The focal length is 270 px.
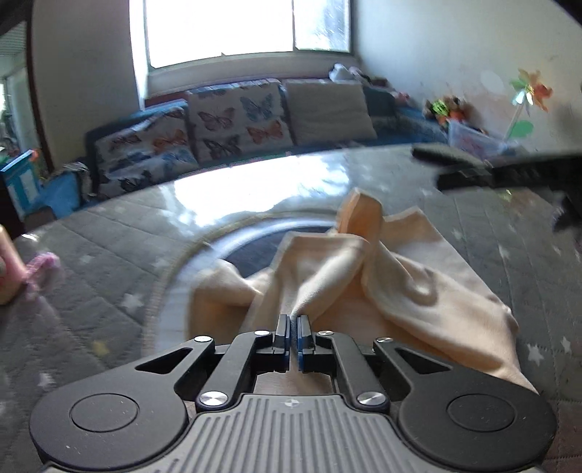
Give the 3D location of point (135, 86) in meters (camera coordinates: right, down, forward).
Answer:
(-1.055, -1.132, 1.320)

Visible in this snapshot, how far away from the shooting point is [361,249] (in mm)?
218

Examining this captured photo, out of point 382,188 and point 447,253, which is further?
point 382,188

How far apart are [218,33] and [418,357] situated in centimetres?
282.6

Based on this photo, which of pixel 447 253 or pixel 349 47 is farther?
pixel 349 47

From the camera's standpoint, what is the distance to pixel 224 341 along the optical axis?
0.201 meters

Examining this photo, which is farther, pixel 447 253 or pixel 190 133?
pixel 190 133

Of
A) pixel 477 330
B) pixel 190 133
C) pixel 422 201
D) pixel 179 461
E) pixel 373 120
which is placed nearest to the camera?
pixel 179 461

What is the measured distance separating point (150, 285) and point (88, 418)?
232mm

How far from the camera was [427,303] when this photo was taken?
8.41 inches

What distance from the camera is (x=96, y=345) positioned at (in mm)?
190

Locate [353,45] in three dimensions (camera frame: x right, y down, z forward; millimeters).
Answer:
(647, -2281, 2226)

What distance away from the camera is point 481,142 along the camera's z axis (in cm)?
117.3

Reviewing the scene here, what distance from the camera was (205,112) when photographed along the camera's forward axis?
1429 mm

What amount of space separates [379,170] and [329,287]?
13.75 inches

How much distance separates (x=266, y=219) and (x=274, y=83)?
5.172 ft

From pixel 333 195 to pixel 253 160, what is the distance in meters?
1.223

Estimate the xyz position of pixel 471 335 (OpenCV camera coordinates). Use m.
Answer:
(0.135, 0.061, 0.166)

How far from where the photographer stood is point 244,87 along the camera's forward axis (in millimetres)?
1427

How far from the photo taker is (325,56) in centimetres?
215.8

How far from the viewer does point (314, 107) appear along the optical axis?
5.350ft

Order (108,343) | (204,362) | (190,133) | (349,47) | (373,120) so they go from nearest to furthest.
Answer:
(204,362), (108,343), (190,133), (373,120), (349,47)

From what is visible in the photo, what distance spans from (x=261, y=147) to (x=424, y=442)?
67.65 inches
